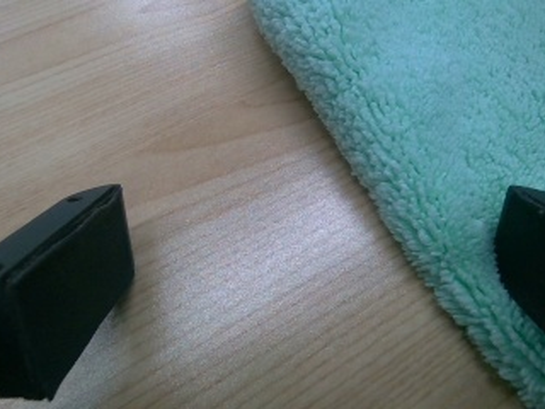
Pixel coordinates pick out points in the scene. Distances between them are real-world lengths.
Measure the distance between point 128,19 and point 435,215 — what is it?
0.398 feet

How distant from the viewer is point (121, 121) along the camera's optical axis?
115mm

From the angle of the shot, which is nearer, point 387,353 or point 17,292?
point 17,292

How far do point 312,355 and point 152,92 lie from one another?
0.300ft

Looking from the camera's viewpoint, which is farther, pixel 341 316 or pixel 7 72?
pixel 7 72

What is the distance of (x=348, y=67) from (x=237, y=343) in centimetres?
7.3

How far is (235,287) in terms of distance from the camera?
0.094 meters

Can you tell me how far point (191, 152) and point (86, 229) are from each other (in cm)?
4.6

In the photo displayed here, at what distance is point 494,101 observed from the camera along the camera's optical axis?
0.096 meters

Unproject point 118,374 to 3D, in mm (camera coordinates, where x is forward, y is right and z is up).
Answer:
(87, -36, -39)

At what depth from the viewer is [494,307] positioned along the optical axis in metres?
0.077

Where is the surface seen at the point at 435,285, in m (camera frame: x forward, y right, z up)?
(0.086, 0.039, -0.019)

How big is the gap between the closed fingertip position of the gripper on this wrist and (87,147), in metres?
0.065

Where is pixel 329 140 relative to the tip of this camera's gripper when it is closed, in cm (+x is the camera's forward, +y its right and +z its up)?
(0.4, 0.8, 1.5)

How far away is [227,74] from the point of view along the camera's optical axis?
0.122m

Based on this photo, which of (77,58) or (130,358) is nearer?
(130,358)

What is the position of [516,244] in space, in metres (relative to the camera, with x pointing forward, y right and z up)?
(0.076, 0.052, -0.008)

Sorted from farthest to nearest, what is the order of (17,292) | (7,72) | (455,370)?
(7,72) > (455,370) > (17,292)

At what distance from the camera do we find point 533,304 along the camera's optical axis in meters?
0.072

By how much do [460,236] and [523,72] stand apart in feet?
0.180

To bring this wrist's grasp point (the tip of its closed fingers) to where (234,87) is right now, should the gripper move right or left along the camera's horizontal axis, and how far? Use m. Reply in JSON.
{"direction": "left", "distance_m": 0.022}

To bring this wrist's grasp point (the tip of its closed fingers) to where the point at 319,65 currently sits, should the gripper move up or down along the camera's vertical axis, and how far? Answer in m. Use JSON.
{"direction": "up", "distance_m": 0.030}

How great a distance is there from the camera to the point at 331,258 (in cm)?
9.7

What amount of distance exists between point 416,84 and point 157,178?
7.5 centimetres

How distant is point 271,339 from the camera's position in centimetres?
8.9

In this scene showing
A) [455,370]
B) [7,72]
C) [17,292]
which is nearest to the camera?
[17,292]

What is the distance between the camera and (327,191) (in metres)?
0.105
